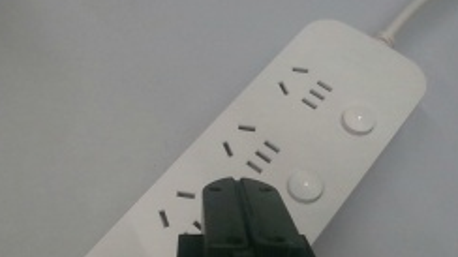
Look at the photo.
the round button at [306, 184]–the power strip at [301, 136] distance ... 25 mm
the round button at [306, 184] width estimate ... 15 mm
